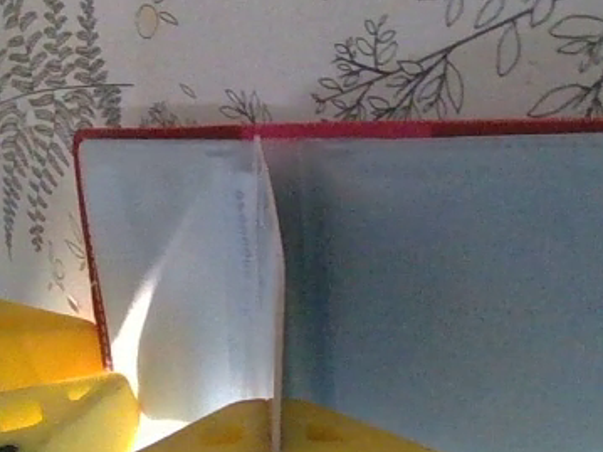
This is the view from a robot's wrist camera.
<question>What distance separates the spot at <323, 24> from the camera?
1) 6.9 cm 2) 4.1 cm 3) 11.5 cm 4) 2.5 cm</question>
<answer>3)</answer>
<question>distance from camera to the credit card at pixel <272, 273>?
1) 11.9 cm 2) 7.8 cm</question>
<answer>1)</answer>
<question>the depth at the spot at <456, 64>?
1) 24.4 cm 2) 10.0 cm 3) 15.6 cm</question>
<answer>2)</answer>
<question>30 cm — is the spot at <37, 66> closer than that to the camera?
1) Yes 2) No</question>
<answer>1)</answer>
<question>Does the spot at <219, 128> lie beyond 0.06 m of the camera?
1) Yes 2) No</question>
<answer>1)</answer>
